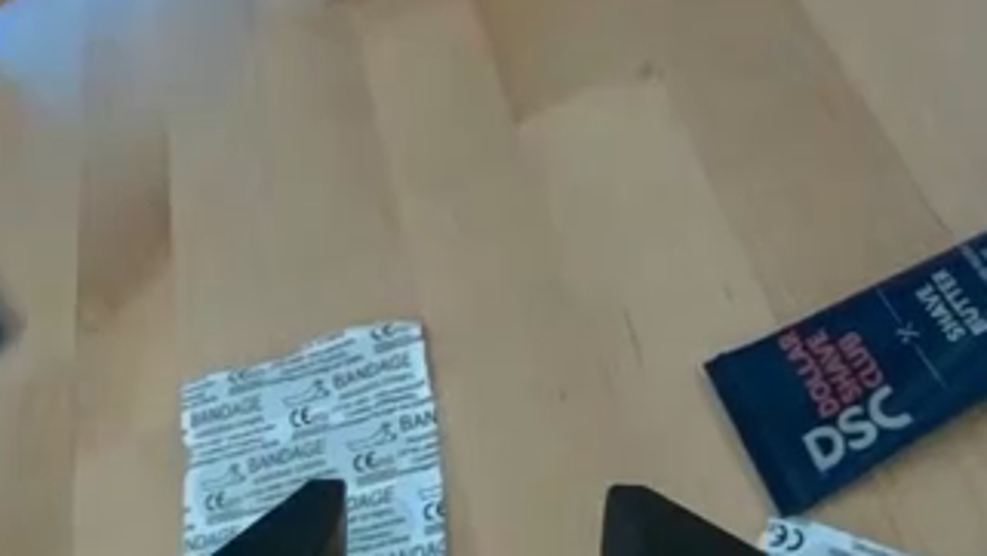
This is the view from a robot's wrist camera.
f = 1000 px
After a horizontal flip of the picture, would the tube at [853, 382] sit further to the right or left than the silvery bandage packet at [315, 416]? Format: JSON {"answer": "left"}
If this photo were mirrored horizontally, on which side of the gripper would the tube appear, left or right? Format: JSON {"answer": "left"}
